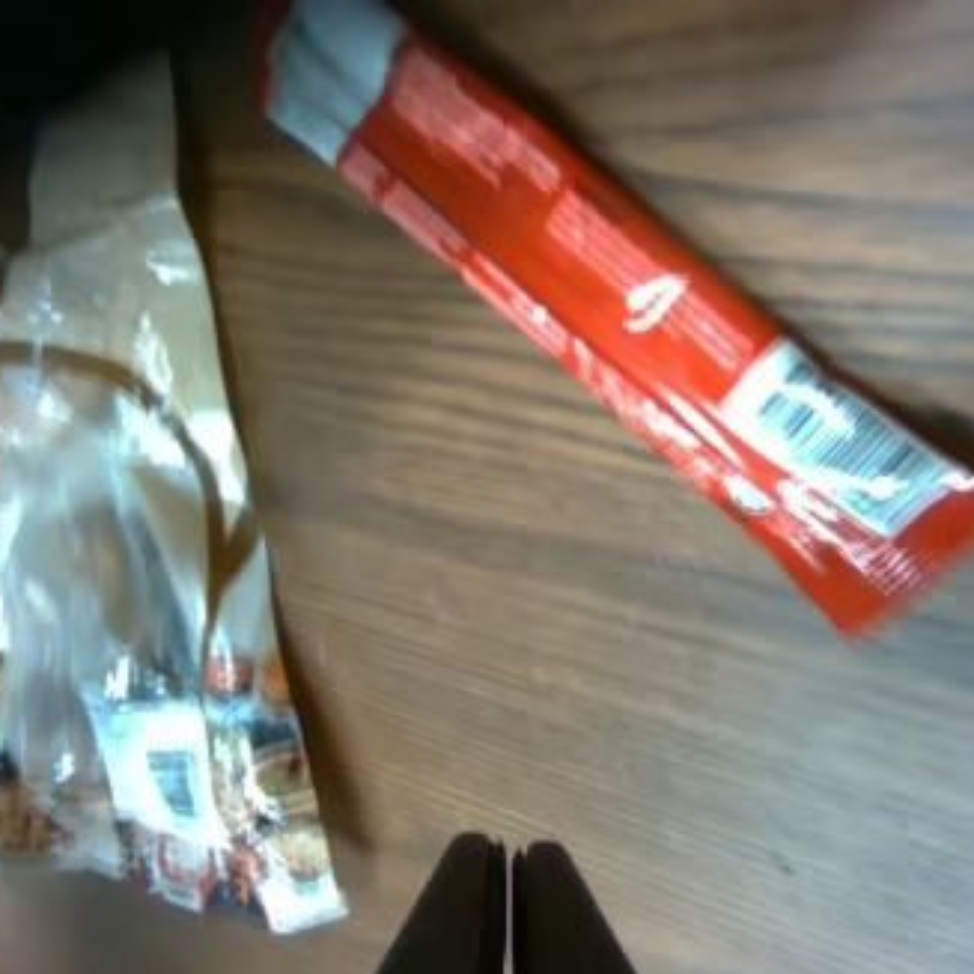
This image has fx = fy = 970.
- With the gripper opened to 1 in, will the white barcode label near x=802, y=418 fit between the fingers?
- yes
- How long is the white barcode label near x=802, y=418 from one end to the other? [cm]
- roughly 3.4 cm
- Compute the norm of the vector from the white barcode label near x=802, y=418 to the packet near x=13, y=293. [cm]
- roughly 17.3 cm
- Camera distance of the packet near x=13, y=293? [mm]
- roughly 214 mm
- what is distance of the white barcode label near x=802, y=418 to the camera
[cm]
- roughly 15.2 cm
